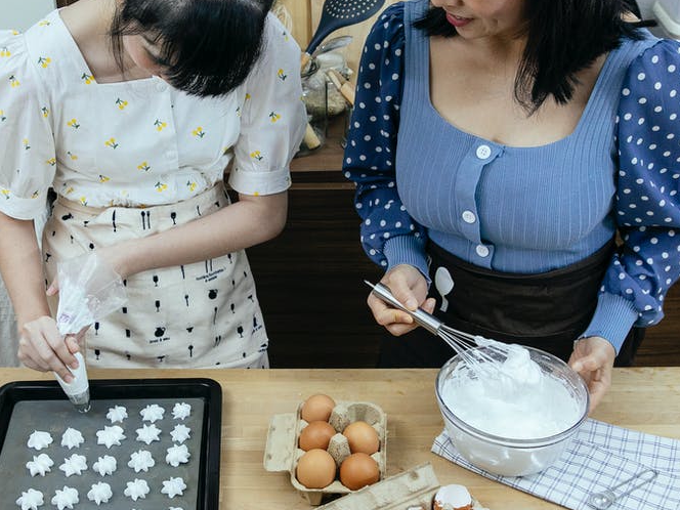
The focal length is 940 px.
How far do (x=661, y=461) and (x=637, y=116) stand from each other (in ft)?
1.65

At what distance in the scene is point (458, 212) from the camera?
1.47 m

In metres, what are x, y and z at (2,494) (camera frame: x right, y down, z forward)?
(-0.48, 0.34, 1.31)

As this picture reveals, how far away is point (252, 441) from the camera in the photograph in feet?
4.68

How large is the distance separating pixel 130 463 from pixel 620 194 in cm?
83

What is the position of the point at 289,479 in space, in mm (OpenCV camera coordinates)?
(-73, 324, 1357)

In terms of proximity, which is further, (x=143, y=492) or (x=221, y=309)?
(x=221, y=309)

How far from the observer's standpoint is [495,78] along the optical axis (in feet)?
4.79

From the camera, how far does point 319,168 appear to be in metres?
2.23

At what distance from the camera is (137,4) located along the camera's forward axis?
1193 millimetres

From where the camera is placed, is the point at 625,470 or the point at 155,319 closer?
the point at 625,470

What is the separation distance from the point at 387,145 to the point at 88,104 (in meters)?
0.49

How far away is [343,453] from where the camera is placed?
1315 millimetres

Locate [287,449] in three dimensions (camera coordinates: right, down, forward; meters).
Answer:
(-0.08, 0.28, 1.35)

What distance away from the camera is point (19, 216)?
1507mm

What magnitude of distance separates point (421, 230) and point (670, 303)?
1124 millimetres

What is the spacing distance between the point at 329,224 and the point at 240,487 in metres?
1.07

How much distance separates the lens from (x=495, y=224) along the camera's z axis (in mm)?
1468

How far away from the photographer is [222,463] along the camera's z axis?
1.39 meters

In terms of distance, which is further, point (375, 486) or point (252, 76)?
point (252, 76)

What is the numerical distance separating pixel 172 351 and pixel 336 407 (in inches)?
16.3
